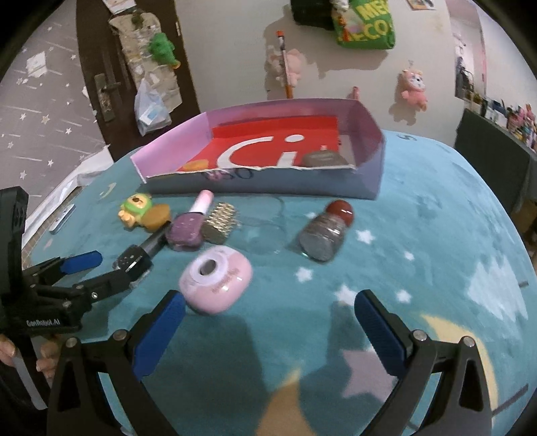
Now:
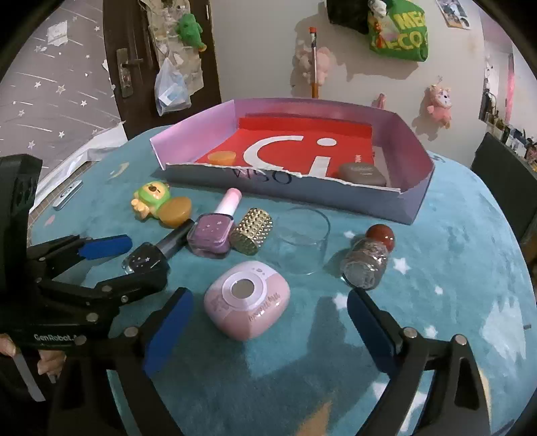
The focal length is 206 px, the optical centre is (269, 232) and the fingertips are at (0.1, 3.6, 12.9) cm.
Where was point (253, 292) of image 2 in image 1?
[216, 269]
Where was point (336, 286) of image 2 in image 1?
[298, 261]
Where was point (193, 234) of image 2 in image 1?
[170, 232]
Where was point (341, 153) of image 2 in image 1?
[307, 145]
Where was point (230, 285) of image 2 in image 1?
[197, 266]
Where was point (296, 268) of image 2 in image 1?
[261, 250]
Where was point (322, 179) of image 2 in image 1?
[278, 168]
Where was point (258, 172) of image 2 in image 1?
[223, 172]
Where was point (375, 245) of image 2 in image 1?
[329, 218]
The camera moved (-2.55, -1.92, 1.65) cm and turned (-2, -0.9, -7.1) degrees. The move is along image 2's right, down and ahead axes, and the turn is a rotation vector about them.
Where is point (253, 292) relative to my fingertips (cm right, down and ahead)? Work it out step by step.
Match in image 1: (216, 269)
Lens distortion: small
With the camera's turn undone = (216, 269) rotated by (2, 0.9, 7.1) degrees = (216, 255)
Shift in x = 216 - 253 = -37 px
Pixels from centre = 216 - 269 = -53 px
Depth = (focal length * move right - pixels from centre * move ahead) / shift = (206 * (-2.55) - (-53) * 1.65) / (-37) = (-525.3 - (-87.45)) / (-37) = -437.85 / (-37) = 11.8 cm
Right of the camera = (x - centre x) * depth / focal length = (253 - 269) * 11.8 / 206 = -0.9 cm
Down from the camera = (y - centre y) * depth / focal length = (292 - 232) * 11.8 / 206 = 3.4 cm
Offset = (right, down, depth) - fingertips = (-0.9, 3.4, 11.8) - (0.1, 3.6, 12.9) = (-1.0, -0.2, -1.1) cm
Between the fingers? yes
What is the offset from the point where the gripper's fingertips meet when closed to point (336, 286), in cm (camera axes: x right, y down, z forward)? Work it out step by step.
Match in image 1: (298, 261)
Lens distortion: too large to triangulate
Depth by eye ~ 13.8 cm
Right of the camera ~ 4.8 cm
Down from the camera ~ 3.8 cm
Offset = (right, down, depth) - fingertips = (4.8, 3.8, 13.8) - (0.1, 3.6, 12.9) = (4.7, 0.2, 0.9) cm
Between the fingers? maybe
